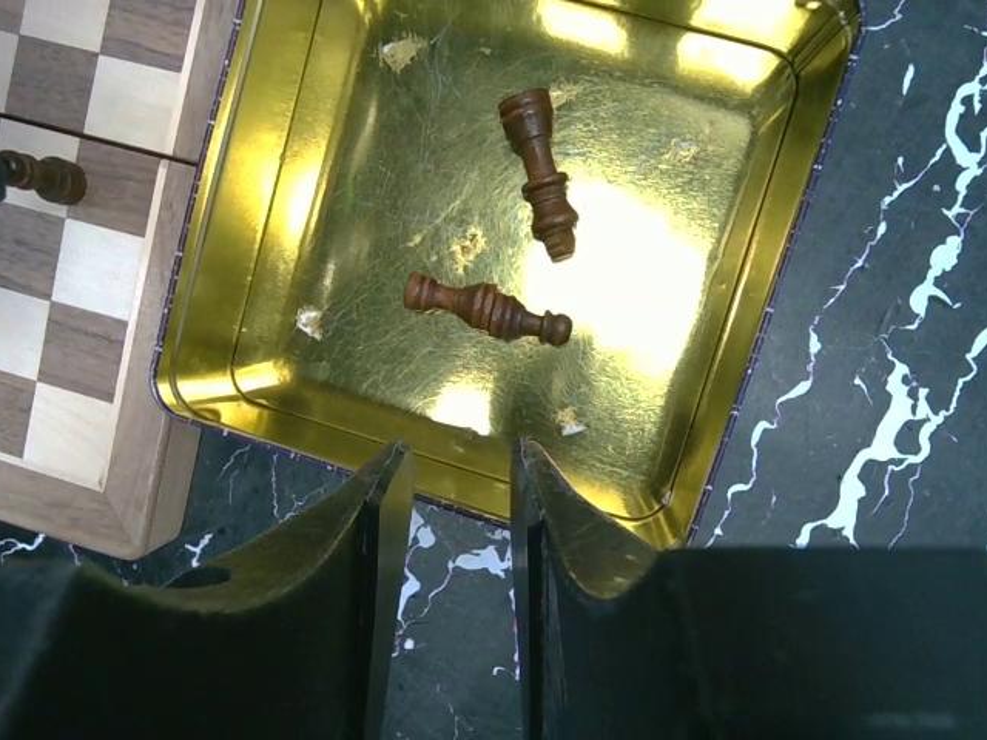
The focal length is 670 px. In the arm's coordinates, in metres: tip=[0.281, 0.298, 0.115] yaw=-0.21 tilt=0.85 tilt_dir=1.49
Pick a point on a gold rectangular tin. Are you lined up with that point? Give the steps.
Gold rectangular tin: at (361, 178)
Spot straight below the gripper: (503, 416)
Offset right in the picture ≈ -0.050 m
Offset up in the picture ≈ 0.086 m
Picture right, in the arm's axes = (cos(yaw), sin(yaw)) = (cos(-0.21), sin(-0.21)) = (0.978, -0.208)
Picture up, in the arm's axes = (-sin(yaw), cos(yaw)) = (0.208, 0.978)
Move = offset right · picture right + offset up · picture up = -0.050 · (0.978, -0.208) + 0.086 · (0.208, 0.978) = (-0.031, 0.095) m
Target = tip + move = (0.281, 0.298) + (-0.031, 0.095) = (0.250, 0.393) m
Length of the move = √((-0.031)² + 0.095²) = 0.100 m
Lined up (within 0.02 m)? 0.100 ≥ 0.02, so no
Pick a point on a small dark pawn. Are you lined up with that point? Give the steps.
Small dark pawn: at (492, 312)
Spot straight below the gripper: (503, 416)
Offset right in the picture ≈ -0.002 m
Offset up in the picture ≈ 0.036 m
Picture right, in the arm's axes = (cos(yaw), sin(yaw)) = (cos(-0.21), sin(-0.21)) = (0.978, -0.208)
Picture up, in the arm's axes = (-sin(yaw), cos(yaw)) = (0.208, 0.978)
Move = offset right · picture right + offset up · picture up = -0.002 · (0.978, -0.208) + 0.036 · (0.208, 0.978) = (0.006, 0.036) m
Target = tip + move = (0.281, 0.298) + (0.006, 0.036) = (0.287, 0.334) m
Length of the move = √(0.006² + 0.036²) = 0.036 m
Lined up (within 0.02 m)? 0.036 ≥ 0.02, so no
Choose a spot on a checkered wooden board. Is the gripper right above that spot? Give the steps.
Checkered wooden board: at (70, 65)
Spot straight below the gripper: (503, 416)
Offset right in the picture ≈ -0.147 m
Offset up in the picture ≈ 0.123 m
Picture right, in the arm's axes = (cos(yaw), sin(yaw)) = (cos(-0.21), sin(-0.21)) = (0.978, -0.208)
Picture up, in the arm's axes = (-sin(yaw), cos(yaw)) = (0.208, 0.978)
Move = offset right · picture right + offset up · picture up = -0.147 · (0.978, -0.208) + 0.123 · (0.208, 0.978) = (-0.118, 0.151) m
Target = tip + move = (0.281, 0.298) + (-0.118, 0.151) = (0.163, 0.449) m
Length of the move = √((-0.118)² + 0.151²) = 0.192 m
Lined up (within 0.02 m)? 0.192 ≥ 0.02, so no
